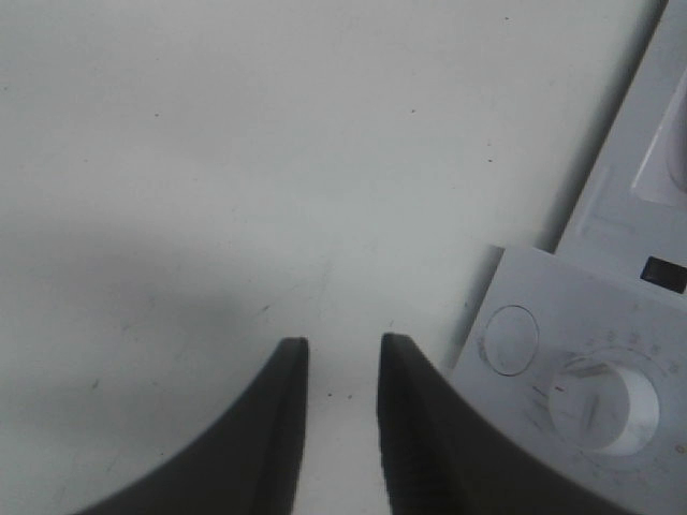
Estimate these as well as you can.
How far is the dial near (602, 402) from the end of the gripper fingers? I need it in inches. Just the number.
5.2
